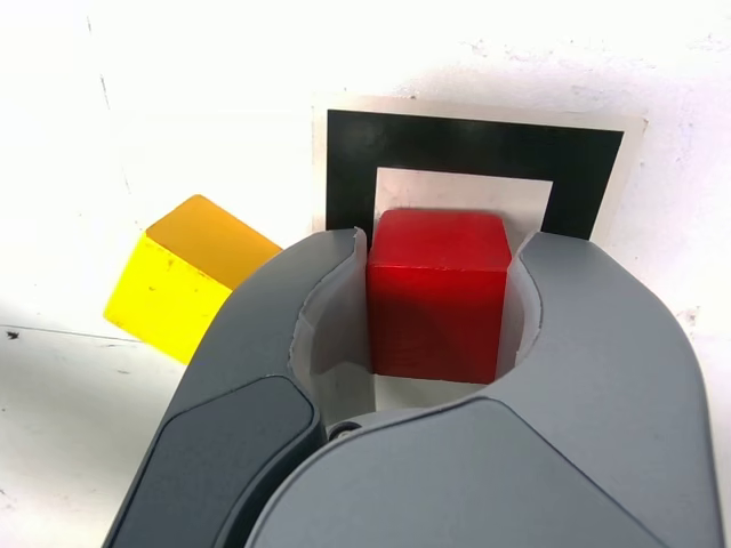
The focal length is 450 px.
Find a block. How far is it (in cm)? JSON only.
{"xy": [199, 251], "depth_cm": 14.5}
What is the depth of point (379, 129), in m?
0.152
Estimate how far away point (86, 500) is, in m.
0.281
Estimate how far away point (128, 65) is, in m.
0.150
